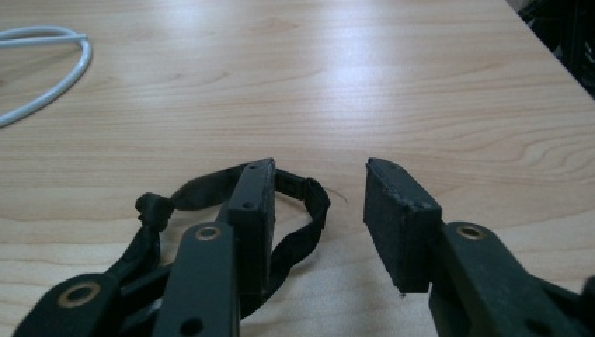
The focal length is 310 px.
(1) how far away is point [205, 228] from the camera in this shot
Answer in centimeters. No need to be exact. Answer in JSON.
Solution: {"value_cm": 7}
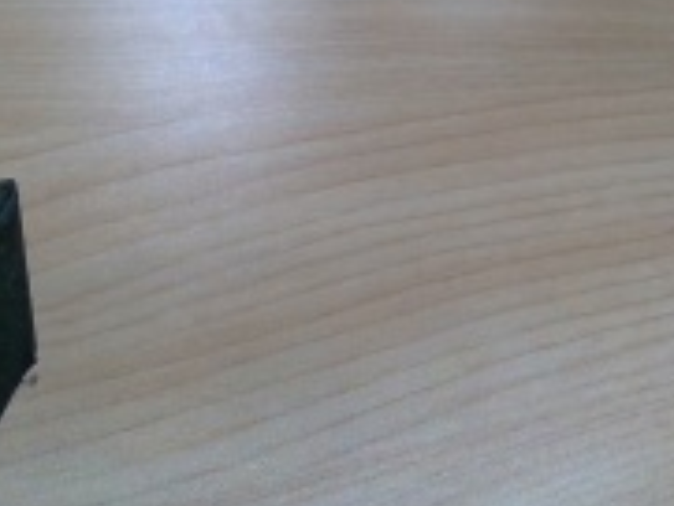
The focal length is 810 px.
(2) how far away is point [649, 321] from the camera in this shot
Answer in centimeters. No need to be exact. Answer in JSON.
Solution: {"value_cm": 17}
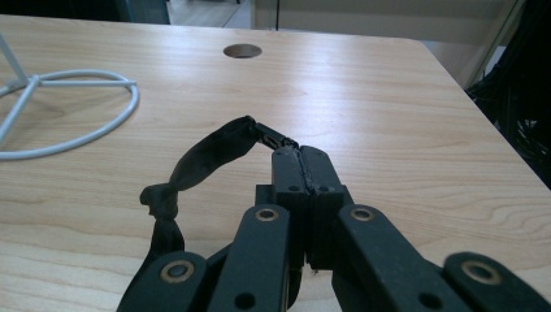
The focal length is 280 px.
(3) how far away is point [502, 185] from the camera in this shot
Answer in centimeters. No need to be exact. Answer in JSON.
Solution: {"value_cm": 20}
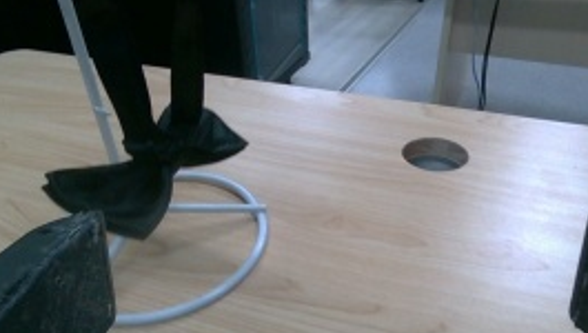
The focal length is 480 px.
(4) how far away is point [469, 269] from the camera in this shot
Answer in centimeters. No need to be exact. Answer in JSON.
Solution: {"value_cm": 26}
